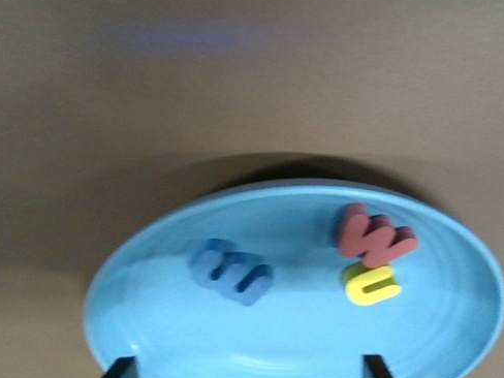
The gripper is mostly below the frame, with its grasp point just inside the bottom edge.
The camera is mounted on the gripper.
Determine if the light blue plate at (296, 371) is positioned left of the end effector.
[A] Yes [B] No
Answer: [B] No
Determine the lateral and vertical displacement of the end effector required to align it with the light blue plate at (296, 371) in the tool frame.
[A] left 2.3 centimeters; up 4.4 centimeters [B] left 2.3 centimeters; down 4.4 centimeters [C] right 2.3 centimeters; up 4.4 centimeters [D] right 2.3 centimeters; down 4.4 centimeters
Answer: [D] right 2.3 centimeters; down 4.4 centimeters
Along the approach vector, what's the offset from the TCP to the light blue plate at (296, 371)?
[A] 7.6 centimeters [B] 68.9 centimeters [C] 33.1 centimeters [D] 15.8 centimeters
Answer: [A] 7.6 centimeters
